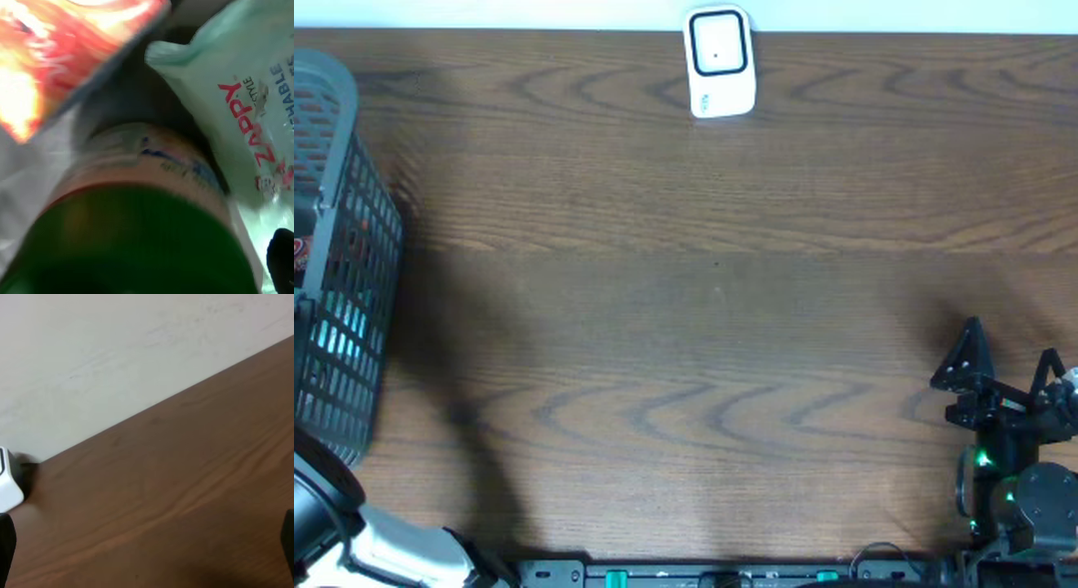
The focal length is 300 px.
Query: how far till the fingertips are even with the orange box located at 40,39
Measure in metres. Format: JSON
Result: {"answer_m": 0.028}
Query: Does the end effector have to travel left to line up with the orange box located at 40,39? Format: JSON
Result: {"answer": true}
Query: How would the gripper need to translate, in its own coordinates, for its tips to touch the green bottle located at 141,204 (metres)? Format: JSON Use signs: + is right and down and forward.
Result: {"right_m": 0.005, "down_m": -0.030, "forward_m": -0.017}
